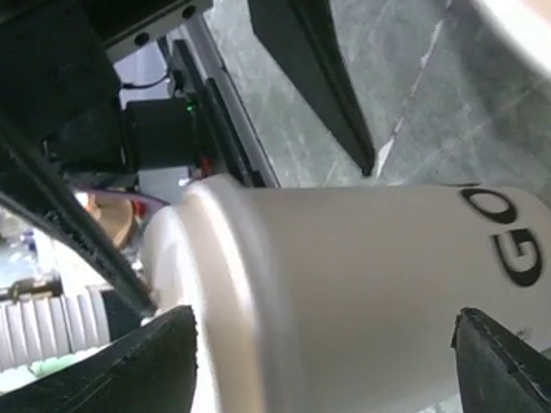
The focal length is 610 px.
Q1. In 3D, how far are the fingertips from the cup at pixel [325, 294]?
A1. roughly 0.9 cm

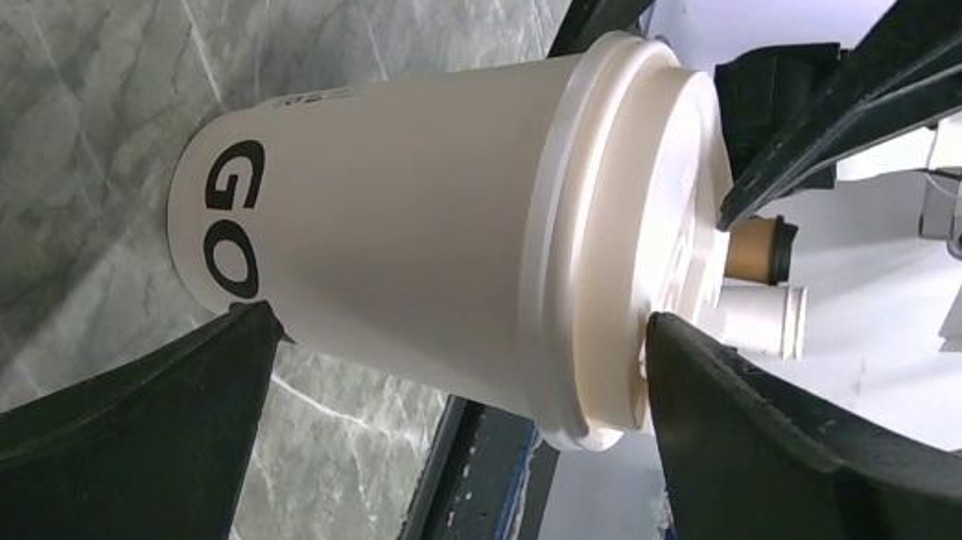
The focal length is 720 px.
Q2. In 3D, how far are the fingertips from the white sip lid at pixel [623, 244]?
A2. roughly 4.3 cm

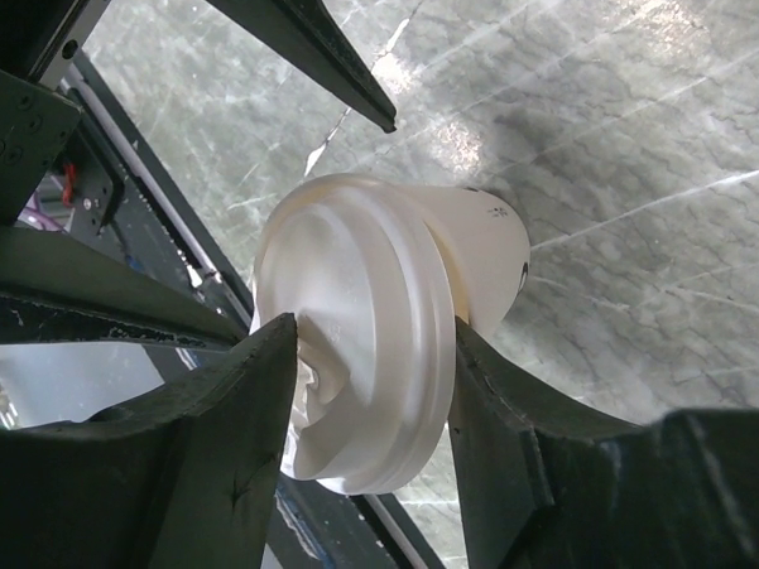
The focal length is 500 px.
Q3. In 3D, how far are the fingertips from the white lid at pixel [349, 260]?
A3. roughly 2.8 cm

